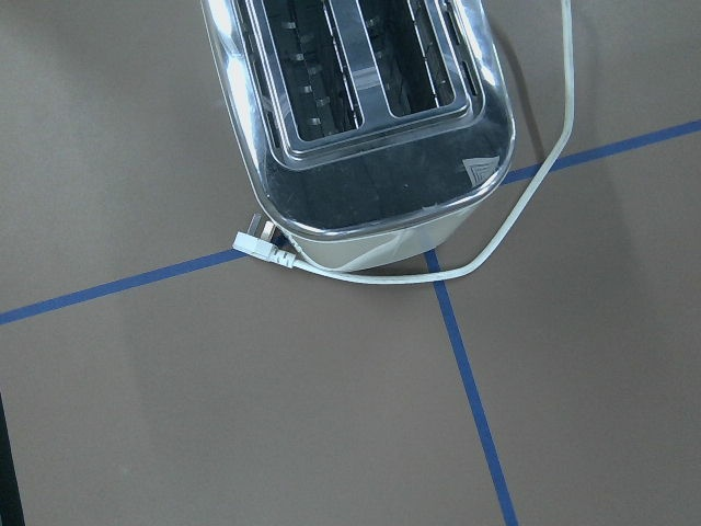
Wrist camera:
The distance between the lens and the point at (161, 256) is 458 mm.
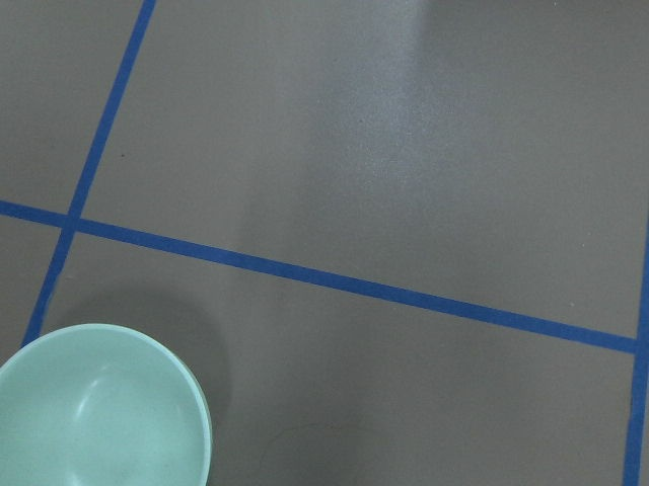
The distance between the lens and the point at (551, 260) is 323 mm.
